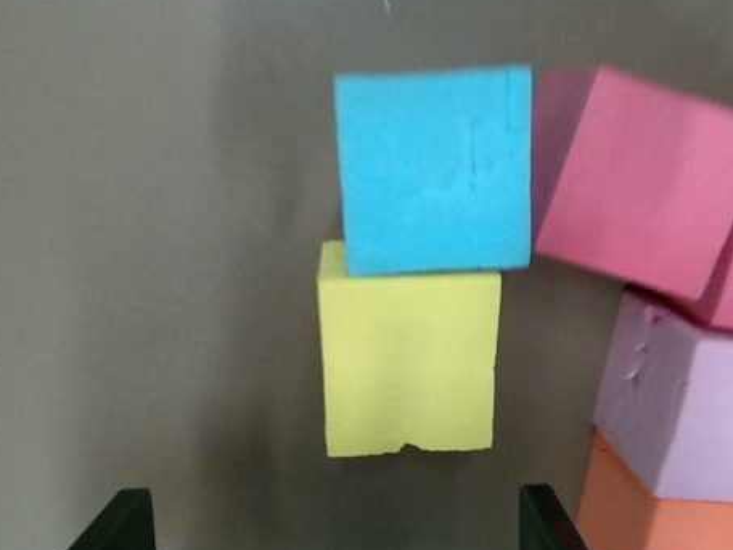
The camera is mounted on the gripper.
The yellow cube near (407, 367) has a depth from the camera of 19.3 centimetres.
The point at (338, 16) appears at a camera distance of 22.8 centimetres.
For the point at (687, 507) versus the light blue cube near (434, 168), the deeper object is the point at (687, 507).
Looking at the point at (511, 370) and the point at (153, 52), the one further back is the point at (511, 370).
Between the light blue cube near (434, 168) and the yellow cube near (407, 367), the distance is 6.2 centimetres.
